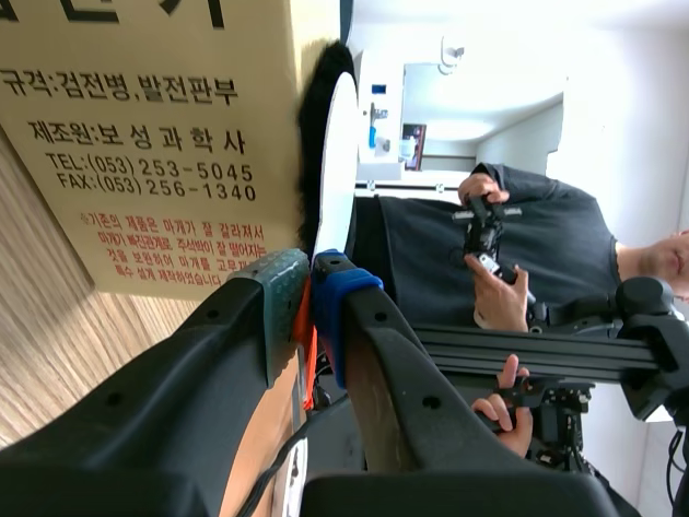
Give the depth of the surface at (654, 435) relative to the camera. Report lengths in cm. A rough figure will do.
228 cm.
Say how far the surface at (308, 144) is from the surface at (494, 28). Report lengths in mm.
2612 mm.
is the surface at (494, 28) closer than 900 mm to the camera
No.
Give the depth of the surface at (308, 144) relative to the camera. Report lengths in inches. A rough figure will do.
5 in.
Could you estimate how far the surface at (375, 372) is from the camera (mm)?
72 mm.
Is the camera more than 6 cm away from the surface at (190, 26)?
Yes.
